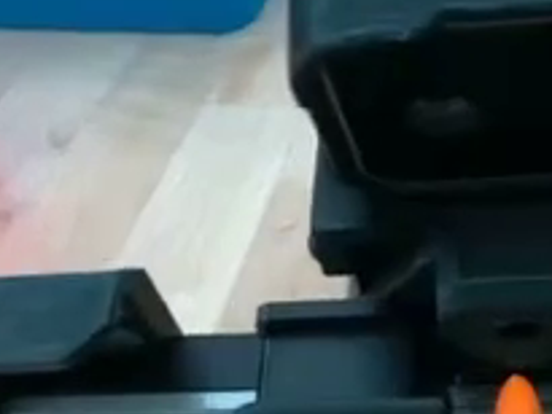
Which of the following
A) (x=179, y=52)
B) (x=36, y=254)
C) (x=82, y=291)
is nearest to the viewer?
(x=82, y=291)

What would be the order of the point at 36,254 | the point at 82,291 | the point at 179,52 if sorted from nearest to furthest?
the point at 82,291 < the point at 36,254 < the point at 179,52

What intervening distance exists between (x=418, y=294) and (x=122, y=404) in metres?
0.050

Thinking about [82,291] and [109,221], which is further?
[109,221]

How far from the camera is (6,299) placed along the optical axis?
13.3cm

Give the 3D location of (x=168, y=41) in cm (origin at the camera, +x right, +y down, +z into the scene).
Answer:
(-4.8, -7.7, 44.2)

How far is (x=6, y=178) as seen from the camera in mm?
368

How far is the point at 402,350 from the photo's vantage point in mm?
123

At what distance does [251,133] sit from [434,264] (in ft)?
0.835

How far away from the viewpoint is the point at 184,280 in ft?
0.992

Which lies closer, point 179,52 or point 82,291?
point 82,291

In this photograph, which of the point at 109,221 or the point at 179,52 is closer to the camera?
the point at 109,221

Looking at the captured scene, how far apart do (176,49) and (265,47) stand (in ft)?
0.139

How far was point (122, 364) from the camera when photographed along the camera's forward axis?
0.141 m

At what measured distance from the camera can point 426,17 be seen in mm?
89

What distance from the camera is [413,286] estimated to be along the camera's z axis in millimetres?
123

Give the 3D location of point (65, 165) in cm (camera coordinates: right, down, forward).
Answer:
(-8.1, -1.5, 37.0)

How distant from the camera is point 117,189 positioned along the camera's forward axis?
0.352 metres

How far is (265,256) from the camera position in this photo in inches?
12.05

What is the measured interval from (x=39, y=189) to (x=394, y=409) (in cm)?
27.2

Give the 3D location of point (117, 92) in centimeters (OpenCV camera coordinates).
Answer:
(-6.7, -4.9, 41.0)

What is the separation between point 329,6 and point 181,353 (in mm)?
71
